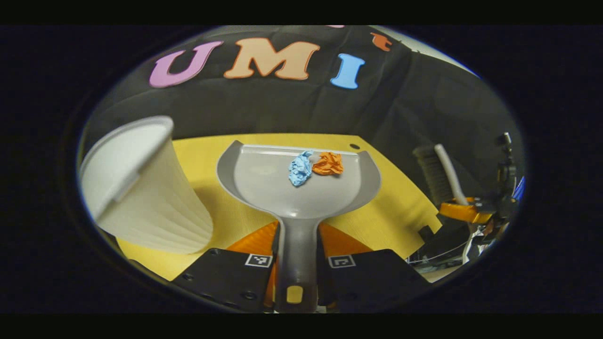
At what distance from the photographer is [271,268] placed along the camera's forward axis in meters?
0.061

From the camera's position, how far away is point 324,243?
0.311ft

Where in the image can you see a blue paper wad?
(300,168)

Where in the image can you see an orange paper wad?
(328, 163)

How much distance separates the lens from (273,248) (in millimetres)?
87

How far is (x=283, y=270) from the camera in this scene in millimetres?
83

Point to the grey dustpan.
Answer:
(282, 183)

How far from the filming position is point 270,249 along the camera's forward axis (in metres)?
0.085

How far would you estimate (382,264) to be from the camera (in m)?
0.057

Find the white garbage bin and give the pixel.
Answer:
(141, 188)

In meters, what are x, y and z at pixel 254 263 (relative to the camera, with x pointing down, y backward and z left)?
(0.057, -0.062, 0.025)

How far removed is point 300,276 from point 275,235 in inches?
1.64

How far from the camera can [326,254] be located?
8.0 centimetres

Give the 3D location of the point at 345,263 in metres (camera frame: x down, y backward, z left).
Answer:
(0.057, -0.064, -0.024)

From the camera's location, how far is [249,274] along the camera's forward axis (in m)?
0.053
